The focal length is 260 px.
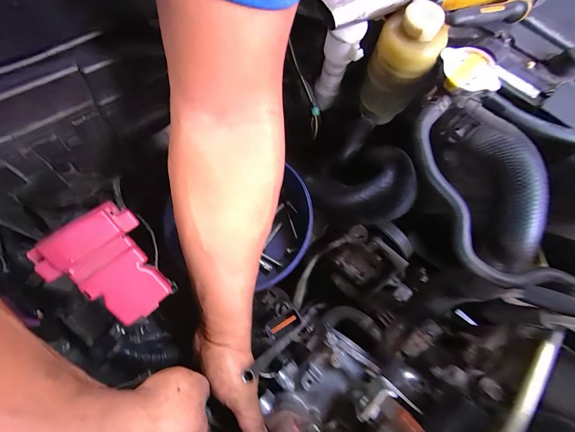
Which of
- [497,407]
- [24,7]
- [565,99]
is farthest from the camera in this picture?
[565,99]

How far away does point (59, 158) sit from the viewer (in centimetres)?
26.7

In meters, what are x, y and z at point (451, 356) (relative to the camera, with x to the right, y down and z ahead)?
(0.187, 0.160, 0.302)

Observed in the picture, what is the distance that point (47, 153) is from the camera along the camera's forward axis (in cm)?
25.4

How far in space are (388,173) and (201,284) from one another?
10.20 inches

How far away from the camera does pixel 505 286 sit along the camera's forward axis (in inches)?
8.98

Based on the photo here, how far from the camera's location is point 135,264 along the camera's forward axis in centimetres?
23.8

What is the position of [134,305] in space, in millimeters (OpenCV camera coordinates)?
(-137, 80, 236)

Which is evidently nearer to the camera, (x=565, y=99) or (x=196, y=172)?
(x=196, y=172)

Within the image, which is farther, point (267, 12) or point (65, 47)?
point (65, 47)

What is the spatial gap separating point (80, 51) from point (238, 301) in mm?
264

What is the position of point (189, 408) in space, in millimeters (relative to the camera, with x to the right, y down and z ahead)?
(-83, 162, 223)

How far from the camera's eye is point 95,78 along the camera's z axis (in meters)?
0.243

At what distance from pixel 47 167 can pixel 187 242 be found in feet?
0.537

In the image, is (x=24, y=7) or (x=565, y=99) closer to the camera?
(x=24, y=7)

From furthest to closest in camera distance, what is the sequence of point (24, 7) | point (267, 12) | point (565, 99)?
point (565, 99) > point (24, 7) > point (267, 12)

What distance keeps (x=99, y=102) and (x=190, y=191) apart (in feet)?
0.452

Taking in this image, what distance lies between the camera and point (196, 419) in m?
0.225

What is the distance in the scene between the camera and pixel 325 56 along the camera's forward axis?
1.079 ft

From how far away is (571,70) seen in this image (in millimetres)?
281

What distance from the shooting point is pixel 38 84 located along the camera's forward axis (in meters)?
0.221

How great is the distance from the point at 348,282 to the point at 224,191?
1.048ft

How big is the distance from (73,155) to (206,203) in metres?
0.170
